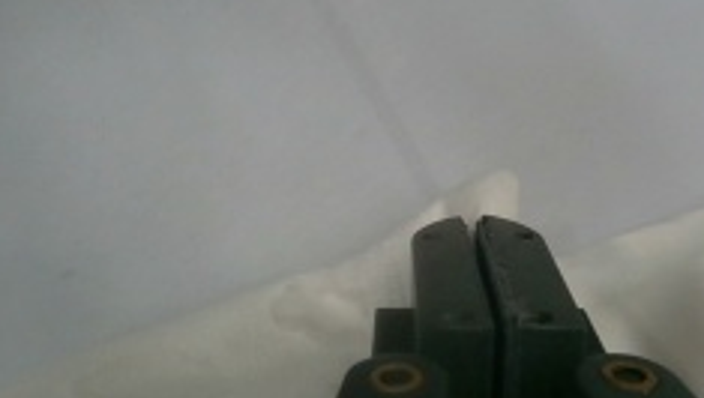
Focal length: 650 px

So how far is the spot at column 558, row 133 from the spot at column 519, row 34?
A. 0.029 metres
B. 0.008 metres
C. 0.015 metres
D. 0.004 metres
A
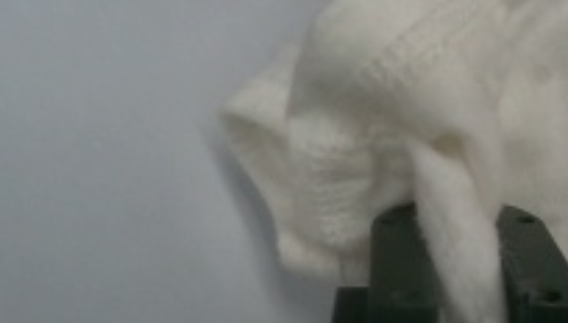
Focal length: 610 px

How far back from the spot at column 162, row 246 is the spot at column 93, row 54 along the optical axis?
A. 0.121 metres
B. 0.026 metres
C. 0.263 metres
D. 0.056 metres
B
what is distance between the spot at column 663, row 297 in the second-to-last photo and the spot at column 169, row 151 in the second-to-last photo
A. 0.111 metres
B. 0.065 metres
A
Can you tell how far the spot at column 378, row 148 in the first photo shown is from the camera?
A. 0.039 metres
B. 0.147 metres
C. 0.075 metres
B
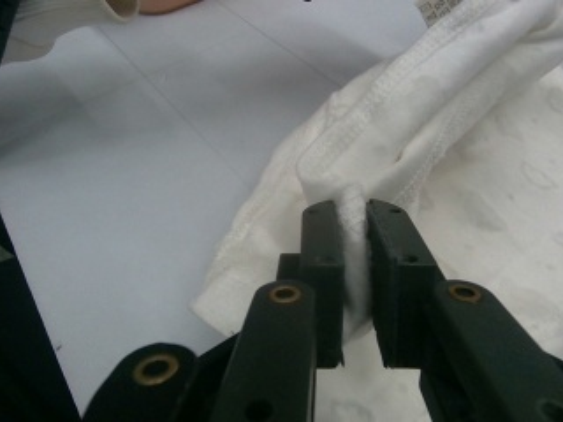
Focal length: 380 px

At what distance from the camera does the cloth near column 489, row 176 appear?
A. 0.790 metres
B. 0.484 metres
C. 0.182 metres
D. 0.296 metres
C
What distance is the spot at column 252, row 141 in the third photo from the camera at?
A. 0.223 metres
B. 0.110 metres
A
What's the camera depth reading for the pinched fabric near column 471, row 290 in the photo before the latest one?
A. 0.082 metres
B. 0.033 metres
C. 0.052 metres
A
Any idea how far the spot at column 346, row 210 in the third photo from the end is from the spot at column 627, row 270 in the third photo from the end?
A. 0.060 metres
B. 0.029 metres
A
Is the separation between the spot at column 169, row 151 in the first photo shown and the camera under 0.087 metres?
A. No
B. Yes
A
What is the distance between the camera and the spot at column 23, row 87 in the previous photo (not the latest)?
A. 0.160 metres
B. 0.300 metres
A
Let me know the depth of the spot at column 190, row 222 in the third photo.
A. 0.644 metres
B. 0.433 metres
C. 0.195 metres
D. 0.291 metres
C
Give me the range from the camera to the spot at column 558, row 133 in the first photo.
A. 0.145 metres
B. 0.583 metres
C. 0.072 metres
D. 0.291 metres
A
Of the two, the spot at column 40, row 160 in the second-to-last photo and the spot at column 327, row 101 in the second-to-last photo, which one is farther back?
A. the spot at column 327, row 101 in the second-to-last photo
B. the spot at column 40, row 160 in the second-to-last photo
B
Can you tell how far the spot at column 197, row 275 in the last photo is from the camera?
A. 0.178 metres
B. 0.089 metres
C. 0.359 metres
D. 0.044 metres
A
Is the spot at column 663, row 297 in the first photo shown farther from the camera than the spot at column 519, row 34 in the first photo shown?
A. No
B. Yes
A
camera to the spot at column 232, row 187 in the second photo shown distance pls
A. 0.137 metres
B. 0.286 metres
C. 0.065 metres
A
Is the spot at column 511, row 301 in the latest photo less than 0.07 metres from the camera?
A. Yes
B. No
B
